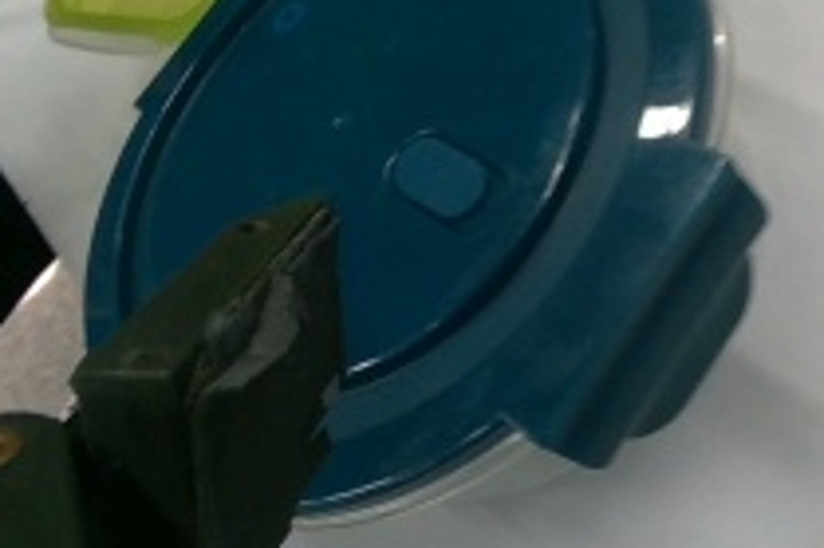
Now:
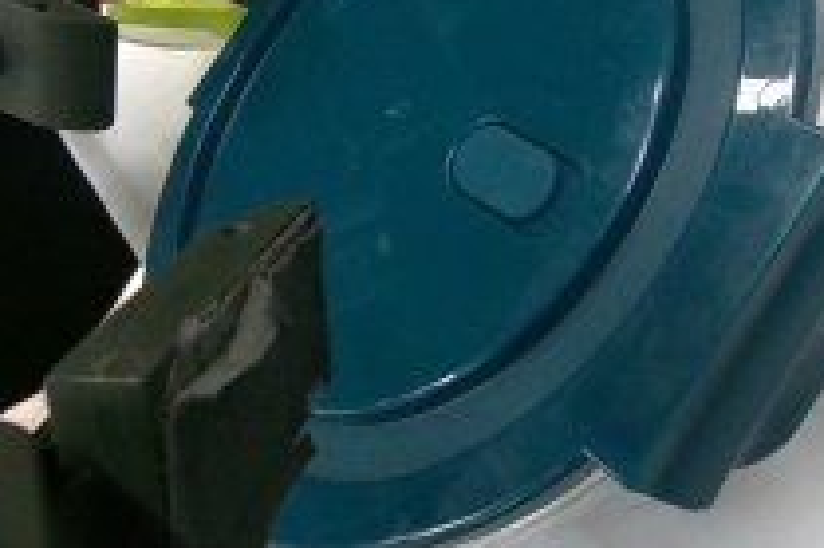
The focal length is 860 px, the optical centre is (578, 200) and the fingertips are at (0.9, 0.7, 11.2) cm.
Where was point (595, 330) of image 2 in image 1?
[515, 314]
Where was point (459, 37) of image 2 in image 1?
[401, 57]
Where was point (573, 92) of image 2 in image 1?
[503, 110]
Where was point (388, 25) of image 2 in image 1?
[334, 43]
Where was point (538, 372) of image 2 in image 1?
[463, 349]
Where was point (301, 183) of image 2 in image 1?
[251, 183]
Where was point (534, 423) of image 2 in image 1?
[458, 392]
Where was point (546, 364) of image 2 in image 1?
[470, 343]
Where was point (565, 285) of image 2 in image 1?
[490, 276]
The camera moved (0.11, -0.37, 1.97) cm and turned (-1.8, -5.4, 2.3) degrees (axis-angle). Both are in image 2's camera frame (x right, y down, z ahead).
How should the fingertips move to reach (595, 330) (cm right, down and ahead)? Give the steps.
Match in image 1: (515, 314)
Lens distortion: small
With the camera's turn undone = (515, 314) rotated by (1.8, 5.4, -2.3) degrees = (600, 287)
Shift in y = 287 − 330 = -43 px
Pixels from centre = 287 − 200 = 87 px
Depth = (focal length × move down − pixels from centre × move ahead) / shift = (860 × (-0.37) − 87 × 1.97) / (-43) = (-318.2 − 171.39) / (-43) = -489.59 / (-43) = 11.4 cm
Right of the camera = (x − centre x) × depth / focal length = (595 − 578) × 11.4 / 860 = 0.2 cm
Down from the camera = (y − centre y) × depth / focal length = (330 − 200) × 11.4 / 860 = 1.7 cm
From the fingertips = (right, down, depth) − fingertips = (0.2, 1.7, 11.4) − (0.9, 0.7, 11.2) = (-0.7, 1.0, 0.2) cm
Between the fingers? maybe
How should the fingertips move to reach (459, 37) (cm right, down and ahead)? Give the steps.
Match in image 1: (401, 57)
Lens distortion: small
With the camera's turn undone = (401, 57) rotated by (1.8, 5.4, -2.3) degrees = (477, 37)
Shift in x = 477 − 459 = 18 px
Pixels from centre = 477 − 578 = -101 px
Depth = (focal length × move right − pixels from centre × move ahead) / shift = (860 × 0.11 − (-101) × 1.97) / 18 = (94.6 − (-198.97)) / 18 = 293.57 / 18 = 16.3 cm
Right of the camera = (x − centre x) × depth / focal length = (459 − 578) × 16.3 / 860 = -2.3 cm
Down from the camera = (y − centre y) × depth / focal length = (37 − 200) × 16.3 / 860 = -3.1 cm
From the fingertips = (right, down, depth) − fingertips = (-2.3, -3.1, 16.3) − (0.9, 0.7, 11.2) = (-3.2, -3.8, 5.1) cm
Between the fingers? no
